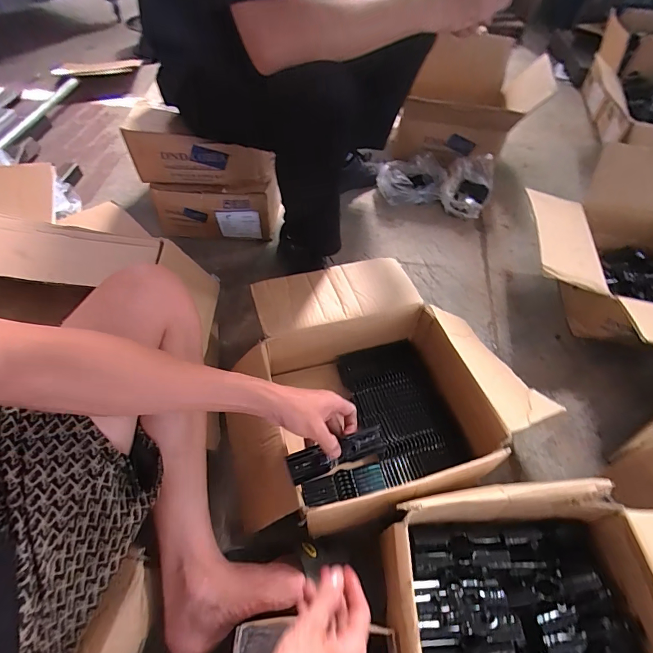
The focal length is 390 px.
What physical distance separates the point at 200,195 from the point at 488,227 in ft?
2.484

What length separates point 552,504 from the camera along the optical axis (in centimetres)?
54.5

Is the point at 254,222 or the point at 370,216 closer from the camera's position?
the point at 254,222

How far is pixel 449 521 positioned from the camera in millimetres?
570

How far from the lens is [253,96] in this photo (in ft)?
2.316

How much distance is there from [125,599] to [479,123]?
1266mm

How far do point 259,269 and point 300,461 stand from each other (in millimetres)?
516

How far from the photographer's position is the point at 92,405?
1.259ft

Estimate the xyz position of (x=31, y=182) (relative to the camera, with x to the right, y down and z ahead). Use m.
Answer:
(-0.714, -0.347, 0.949)

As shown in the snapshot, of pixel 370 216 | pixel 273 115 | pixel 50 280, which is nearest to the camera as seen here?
pixel 50 280

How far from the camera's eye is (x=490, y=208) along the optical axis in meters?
1.116

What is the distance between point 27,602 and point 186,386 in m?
0.229

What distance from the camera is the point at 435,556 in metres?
0.540

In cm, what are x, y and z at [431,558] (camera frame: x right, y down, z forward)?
(14.5, 31.9, 53.9)

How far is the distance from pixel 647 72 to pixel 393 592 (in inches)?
67.44

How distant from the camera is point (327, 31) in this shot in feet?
1.679

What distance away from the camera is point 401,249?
101.4 centimetres

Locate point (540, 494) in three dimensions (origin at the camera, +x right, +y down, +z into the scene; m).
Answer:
(0.296, 0.233, 0.543)

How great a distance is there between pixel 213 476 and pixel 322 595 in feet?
0.996

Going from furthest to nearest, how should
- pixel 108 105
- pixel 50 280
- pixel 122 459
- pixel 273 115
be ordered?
pixel 108 105
pixel 273 115
pixel 50 280
pixel 122 459

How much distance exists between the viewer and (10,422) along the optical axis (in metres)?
0.405

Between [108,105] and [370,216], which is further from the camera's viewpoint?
[108,105]
